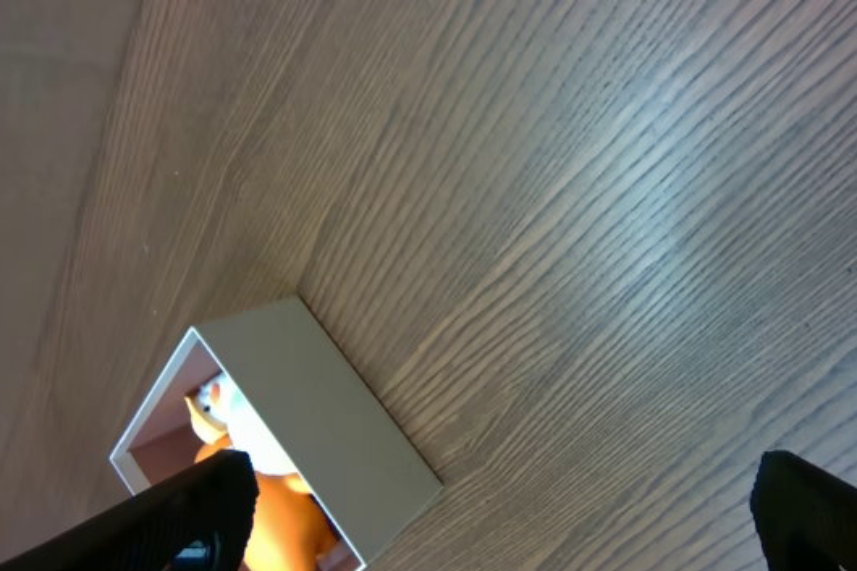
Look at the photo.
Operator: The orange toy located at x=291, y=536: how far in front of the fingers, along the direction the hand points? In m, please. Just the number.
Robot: 0.217
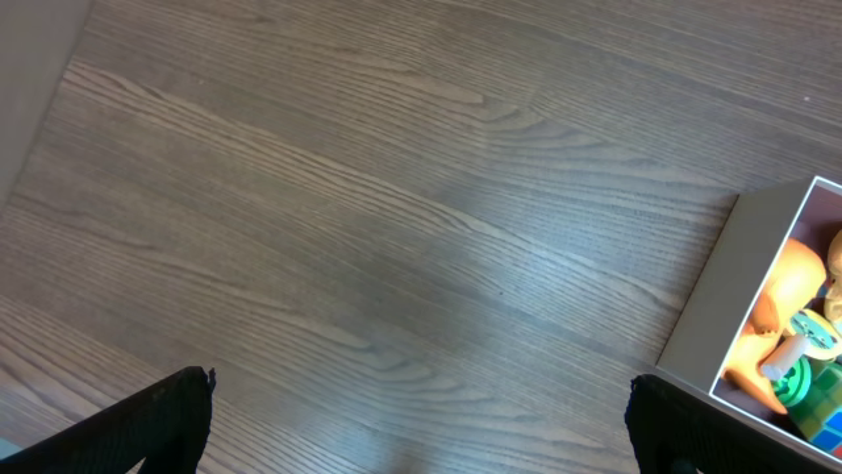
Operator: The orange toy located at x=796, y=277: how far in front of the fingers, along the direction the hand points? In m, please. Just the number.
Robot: 0.233
